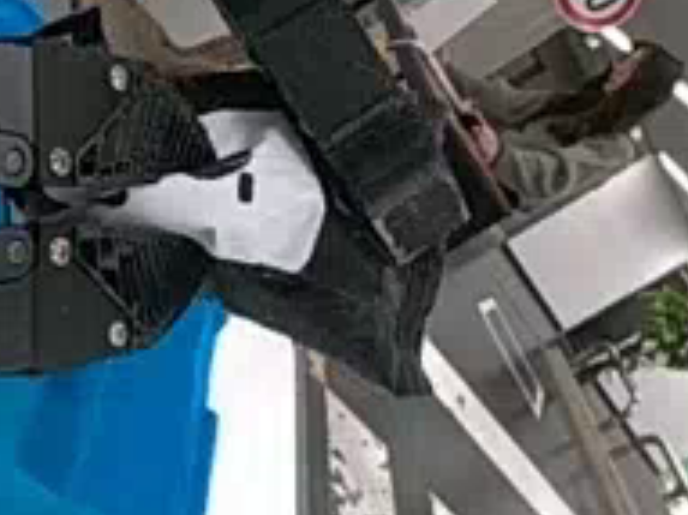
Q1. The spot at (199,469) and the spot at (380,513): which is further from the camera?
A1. the spot at (380,513)

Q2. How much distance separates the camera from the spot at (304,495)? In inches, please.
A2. ~91.8 inches

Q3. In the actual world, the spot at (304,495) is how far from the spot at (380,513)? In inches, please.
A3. ~19.2 inches

